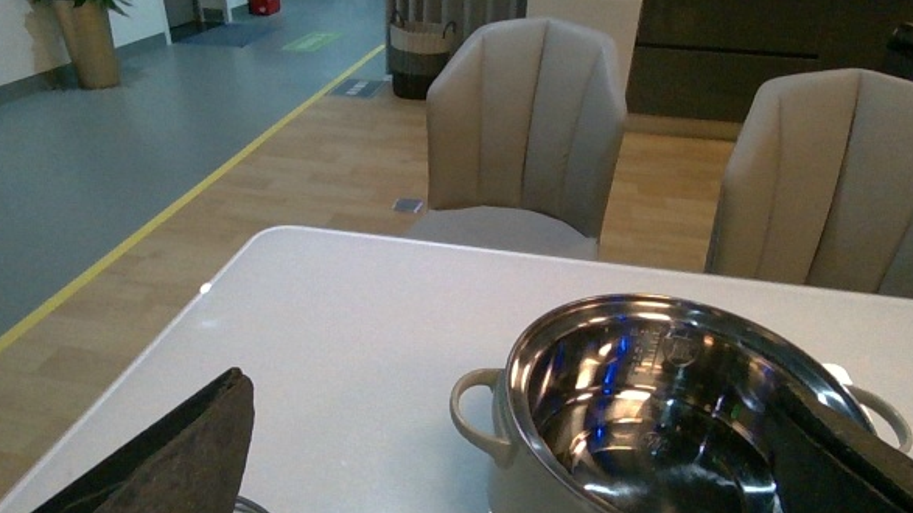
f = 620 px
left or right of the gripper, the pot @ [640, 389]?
Right
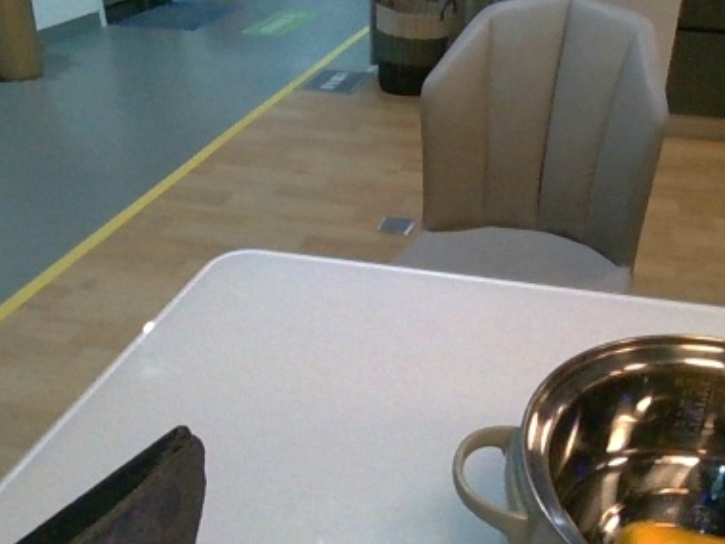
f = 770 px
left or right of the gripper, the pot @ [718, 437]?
Right
